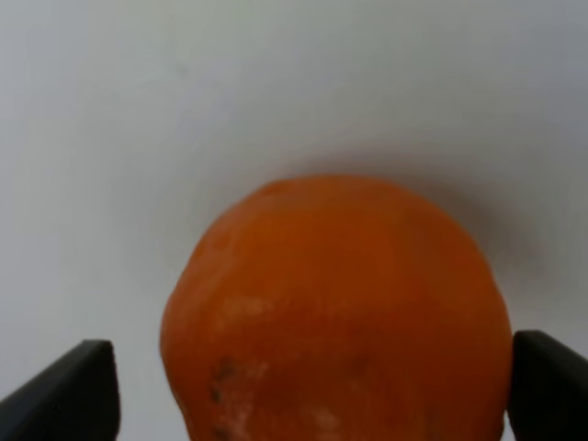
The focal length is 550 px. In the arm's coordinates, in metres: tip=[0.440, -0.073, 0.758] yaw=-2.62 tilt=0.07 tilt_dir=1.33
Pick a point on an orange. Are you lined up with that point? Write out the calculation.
Orange: pixel (335, 311)
Where the gripper would land: (314, 267)
Error right in the picture ≈ 0.003 m
Error up in the picture ≈ 0.028 m (as if seen from straight overhead; perspective puts the point's pixel below the landing spot)
Picture right, in the arm's axes = (cos(yaw), sin(yaw)) = (cos(-2.62), sin(-2.62)) = (-0.867, -0.498)
Picture up, in the arm's axes = (-sin(yaw), cos(yaw)) = (0.498, -0.867)
Move = error right × picture right + error up × picture up = 0.003 × (-0.867, -0.498) + 0.028 × (0.498, -0.867) = (0.011, -0.026) m
Goal = tip + move = (0.440, -0.073) + (0.011, -0.026) = (0.451, -0.099) m
Distance to move = √(0.011² + (-0.026)²) = 0.028 m
Lined up (within 0.02 m)? 0.028 ≥ 0.02, so no
